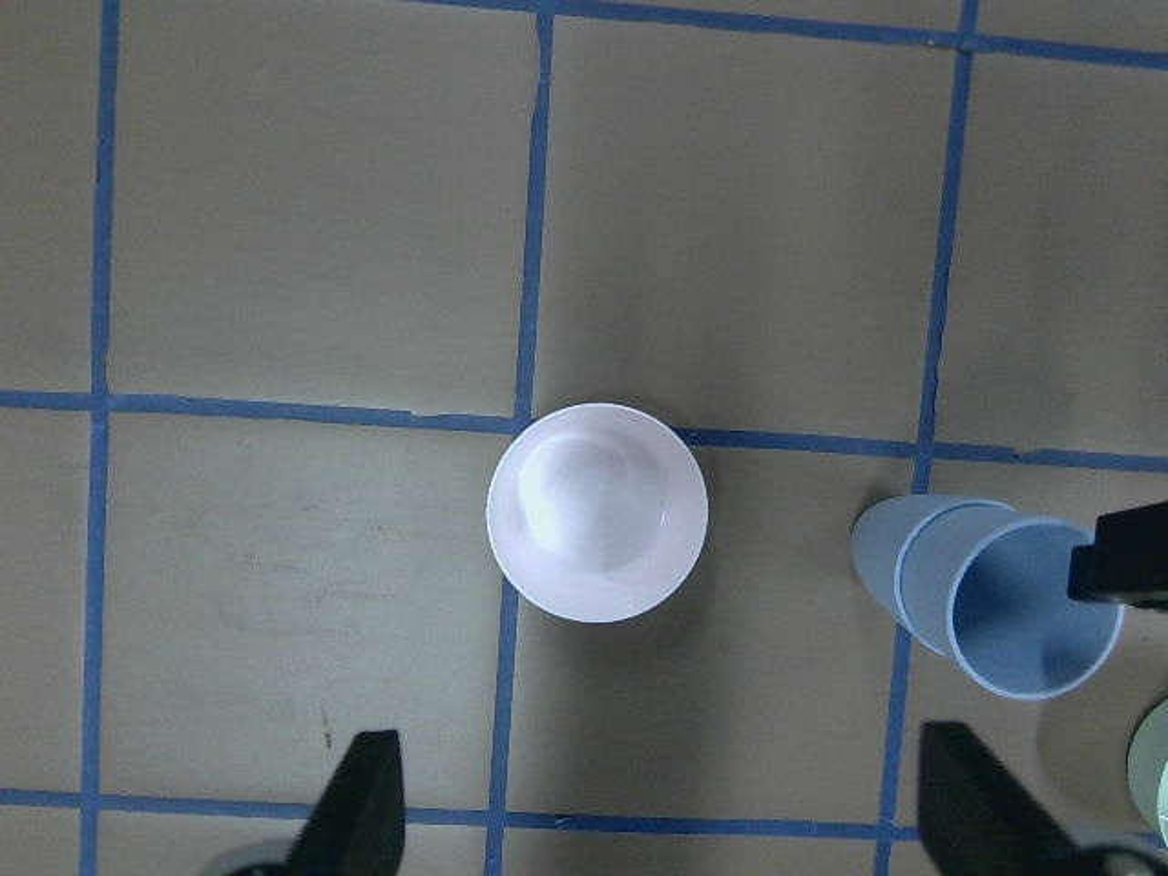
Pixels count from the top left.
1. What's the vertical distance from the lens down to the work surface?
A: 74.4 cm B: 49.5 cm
B: 49.5 cm
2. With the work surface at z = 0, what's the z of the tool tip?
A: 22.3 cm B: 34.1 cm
B: 34.1 cm
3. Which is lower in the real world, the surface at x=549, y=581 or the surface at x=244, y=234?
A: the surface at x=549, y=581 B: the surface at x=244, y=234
B: the surface at x=244, y=234
